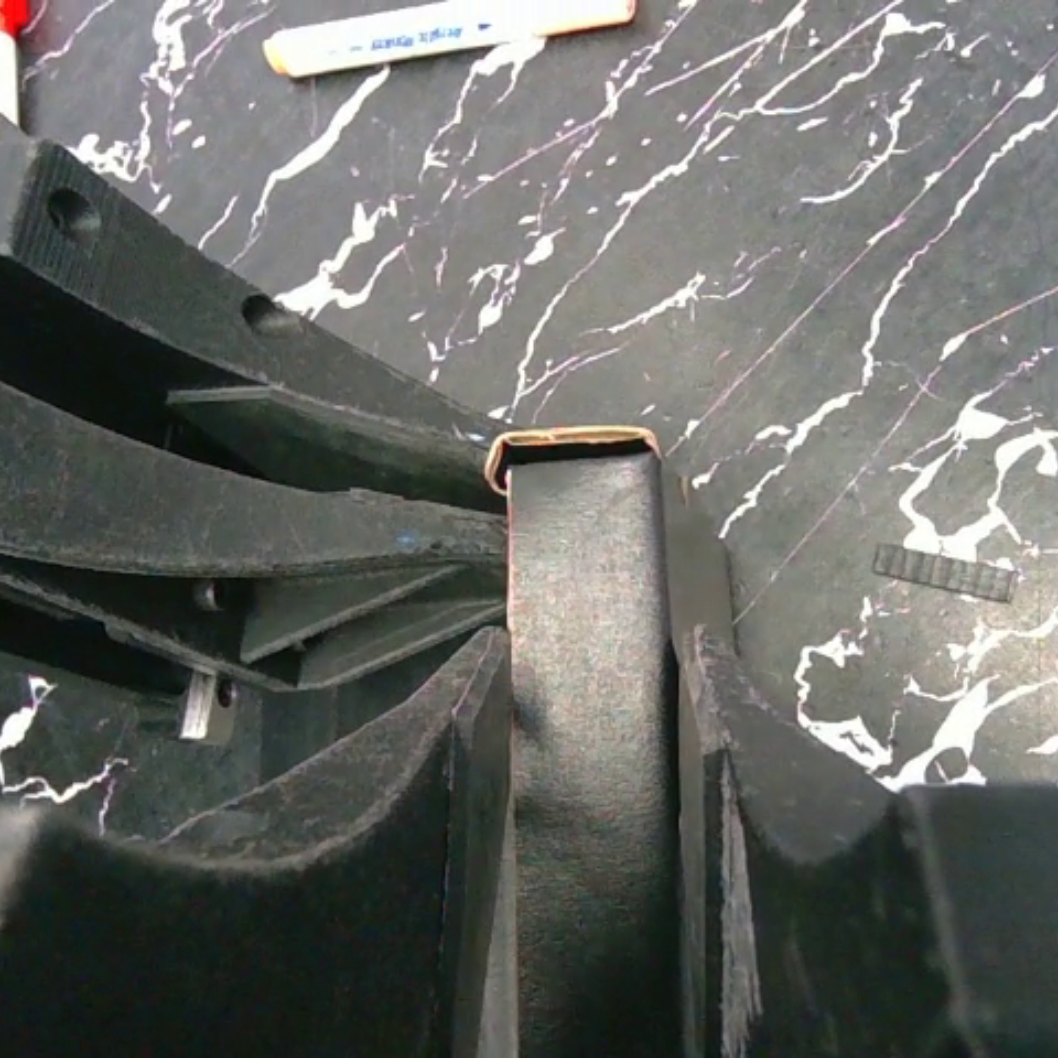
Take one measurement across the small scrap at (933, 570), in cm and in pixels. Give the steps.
True span ≈ 2.9 cm
Edges: (874, 558), (1011, 588)
Span in the image = √((1011 − 874)² + (588 − 558)²) = 140 px
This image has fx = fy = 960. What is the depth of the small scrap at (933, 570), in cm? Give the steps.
Distance from the camera = focal length × true span / span in the image = 960 × 2.9 / 140 = 19.9 cm
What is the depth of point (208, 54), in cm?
32.3
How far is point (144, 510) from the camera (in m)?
0.141
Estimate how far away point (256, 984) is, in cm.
5.1
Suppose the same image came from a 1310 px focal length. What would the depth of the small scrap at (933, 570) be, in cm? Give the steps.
Distance from the camera = focal length × true span / span in the image = 1310 × 2.9 / 140 = 27.1 cm
